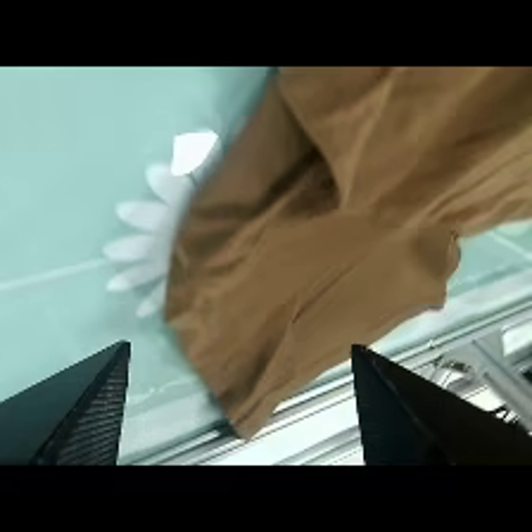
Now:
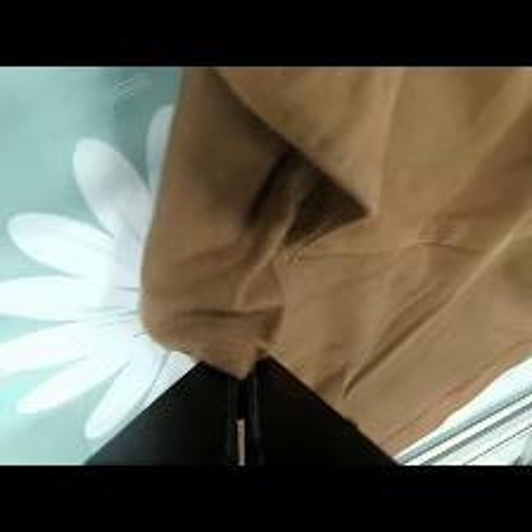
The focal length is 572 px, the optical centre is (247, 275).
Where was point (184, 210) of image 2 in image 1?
[234, 174]
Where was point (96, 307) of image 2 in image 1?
[165, 228]
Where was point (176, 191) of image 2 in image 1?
[233, 162]
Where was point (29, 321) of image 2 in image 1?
[127, 230]
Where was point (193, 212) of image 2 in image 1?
[238, 177]
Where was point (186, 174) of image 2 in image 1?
[240, 153]
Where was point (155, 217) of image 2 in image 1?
[215, 176]
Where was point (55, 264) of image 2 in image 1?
[153, 196]
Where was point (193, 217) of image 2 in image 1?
[238, 179]
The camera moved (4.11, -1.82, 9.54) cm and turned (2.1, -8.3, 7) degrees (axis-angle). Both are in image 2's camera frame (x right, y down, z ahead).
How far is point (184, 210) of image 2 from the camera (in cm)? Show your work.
Same point in image 1: (234, 174)
Lens distortion: small
With the camera's turn undone = (234, 174) rotated by (-2.1, 8.3, -7) degrees = (306, 192)
Parallax in x = 306 − 184 = 122 px
Pixels from centre = 306 − 247 = 59 px
Depth = (focal length × move right − pixels from centre × move ahead) ÷ parallax = (572 × 4.11 − 59 × 9.54) ÷ 122 = (2350.92 − 562.86) ÷ 122 = 1788.06 ÷ 122 = 14.7 cm
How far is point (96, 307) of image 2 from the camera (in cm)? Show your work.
Same point in image 1: (165, 228)
Lens distortion: small
With the camera's turn undone = (165, 228) rotated by (-2.1, 8.3, -7) degrees = (245, 255)
Parallax in x = 245 − 96 = 149 px
Pixels from centre = 245 − 247 = -2 px
Depth = (focal length × move right − pixels from centre × move ahead) ÷ parallax = (572 × 4.11 − (-2) × 9.54) ÷ 149 = (2350.92 − (-19.08)) ÷ 149 = 2370 ÷ 149 = 15.9 cm
